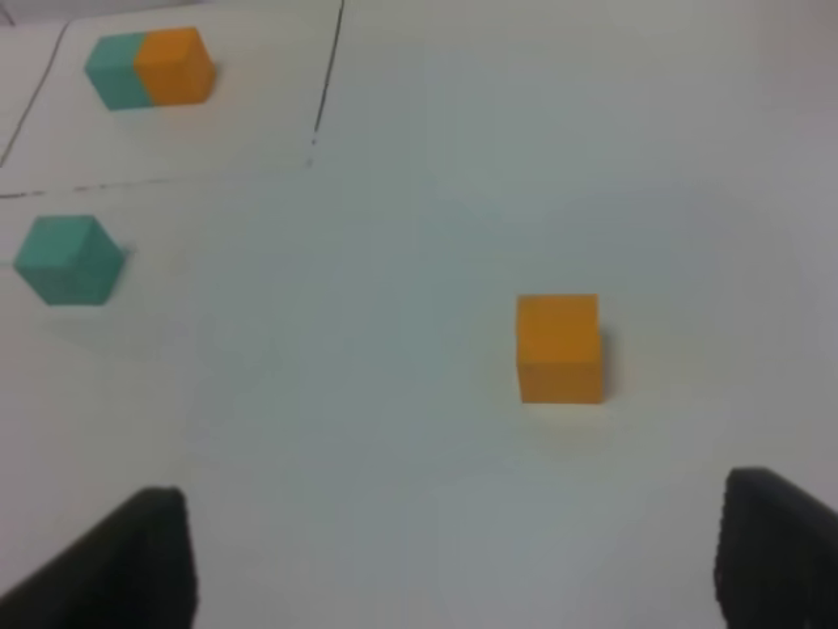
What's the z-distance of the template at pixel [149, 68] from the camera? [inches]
23 inches
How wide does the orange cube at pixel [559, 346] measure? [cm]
4 centimeters
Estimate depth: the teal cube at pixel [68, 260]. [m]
0.47 meters
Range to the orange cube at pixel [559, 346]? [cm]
38 centimeters
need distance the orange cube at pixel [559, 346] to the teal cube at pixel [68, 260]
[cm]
29 centimeters
